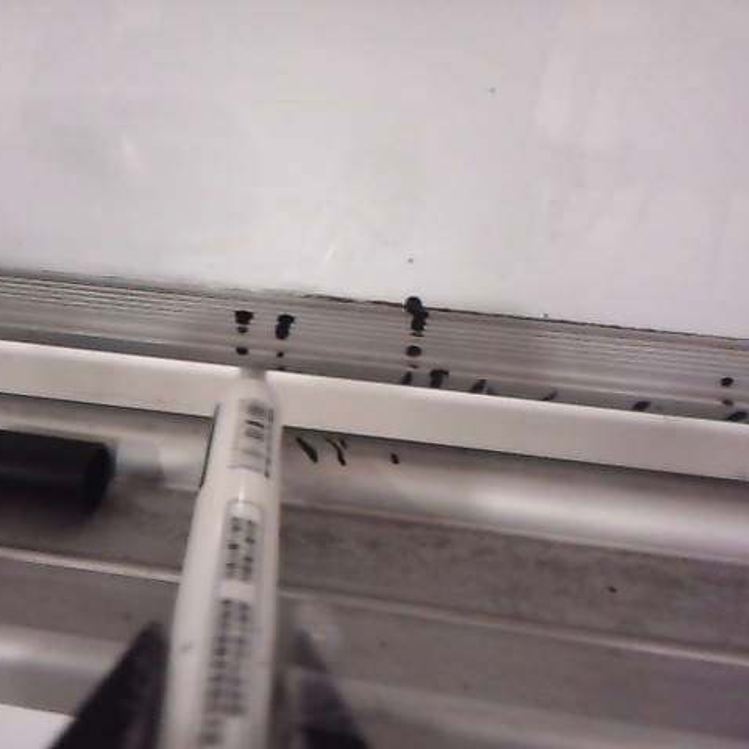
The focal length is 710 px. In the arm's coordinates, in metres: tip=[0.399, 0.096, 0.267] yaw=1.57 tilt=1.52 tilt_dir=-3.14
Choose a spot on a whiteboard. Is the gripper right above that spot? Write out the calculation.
Whiteboard: at (276, 141)
Going straight down, the gripper lands at: (225, 659)
Gap right in the picture: about 0.014 m
Gap up in the picture: about 0.058 m
Picture right, in the arm's axes = (cos(yaw), sin(yaw)) = (cos(1.57), sin(1.57)) = (0.001, 1.000)
Picture up, in the arm's axes = (-sin(yaw), cos(yaw)) = (-1.000, 0.001)
Move = gap right * picture right + gap up * picture up = 0.014 * (0.001, 1.000) + 0.058 * (-1.000, 0.001) = (-0.058, 0.014) m
New position = tip + move = (0.399, 0.096) + (-0.058, 0.014) = (0.341, 0.110) m
Distance to move = sqrt((-0.058)^2 + 0.014^2) = 0.060 m
Lined up (within 0.02 m)? 0.060 >= 0.02, so no
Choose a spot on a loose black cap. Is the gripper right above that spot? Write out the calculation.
Loose black cap: at (28, 465)
Going straight down, the gripper lands at: (225, 659)
Gap right in the picture: about -0.042 m
Gap up in the picture: about 0.042 m
Picture right, in the arm's axes = (cos(yaw), sin(yaw)) = (cos(1.57), sin(1.57)) = (0.001, 1.000)
Picture up, in the arm's axes = (-sin(yaw), cos(yaw)) = (-1.000, 0.001)
Move = gap right * picture right + gap up * picture up = -0.042 * (0.001, 1.000) + 0.042 * (-1.000, 0.001) = (-0.042, -0.042) m
New position = tip + move = (0.399, 0.096) + (-0.042, -0.042) = (0.357, 0.054) m
Distance to move = sqrt((-0.042)^2 + (-0.042)^2) = 0.059 m
Lined up (within 0.02 m)? 0.059 >= 0.02, so no
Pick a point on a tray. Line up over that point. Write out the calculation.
Tray: at (557, 517)
Going straight down, the gripper lands at: (225, 659)
Gap right in the picture: about 0.065 m
Gap up in the picture: about 0.037 m
Picture right, in the arm's axes = (cos(yaw), sin(yaw)) = (cos(1.57), sin(1.57)) = (0.001, 1.000)
Picture up, in the arm's axes = (-sin(yaw), cos(yaw)) = (-1.000, 0.001)
Move = gap right * picture right + gap up * picture up = 0.065 * (0.001, 1.000) + 0.037 * (-1.000, 0.001) = (-0.037, 0.065) m
New position = tip + move = (0.399, 0.096) + (-0.037, 0.065) = (0.362, 0.161) m
Distance to move = sqrt((-0.037)^2 + 0.065^2) = 0.075 m
Lined up before moving (within 0.02 m)? 0.075 >= 0.02, so no
